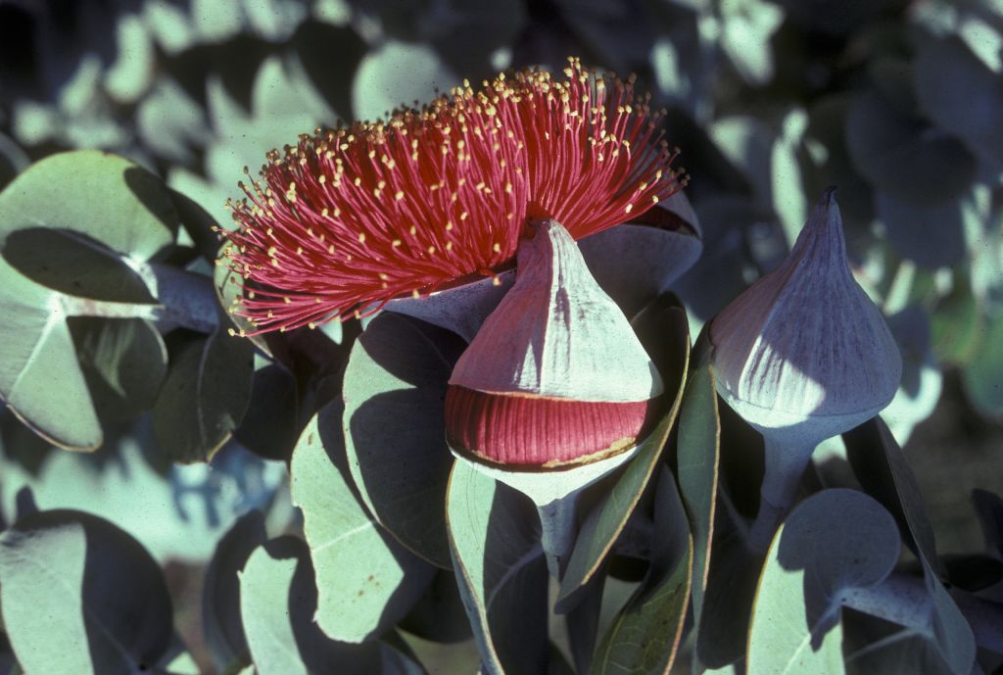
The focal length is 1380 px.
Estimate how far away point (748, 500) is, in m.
0.23
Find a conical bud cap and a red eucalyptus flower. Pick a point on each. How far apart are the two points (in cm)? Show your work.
Conical bud cap: at (806, 341), depth ≈ 19.4 cm
Red eucalyptus flower: at (442, 191), depth ≈ 21.9 cm
Offset across the image ≈ 5.8 cm
Depth offset = 21.9 − 19.4 = 2.5 cm
Straight-line distance = √(offset across the image² + depth offset²) = √(5.8² + 2.5²) = 6.3 cm
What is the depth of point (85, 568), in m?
0.26
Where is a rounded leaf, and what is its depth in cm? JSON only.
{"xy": [402, 428], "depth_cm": 22.7}
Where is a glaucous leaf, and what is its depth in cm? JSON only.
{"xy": [640, 469], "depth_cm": 20.2}
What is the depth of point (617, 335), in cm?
19.8
